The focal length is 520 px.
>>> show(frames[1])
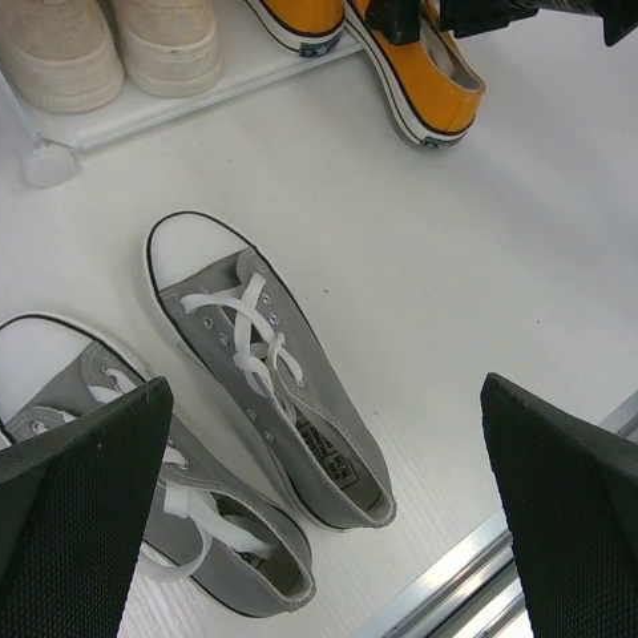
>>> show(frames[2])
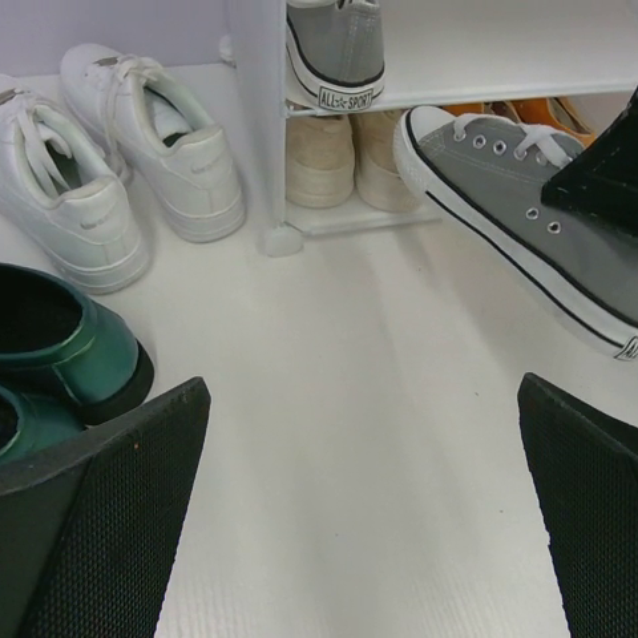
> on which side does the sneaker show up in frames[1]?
right
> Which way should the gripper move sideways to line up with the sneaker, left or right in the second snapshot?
left
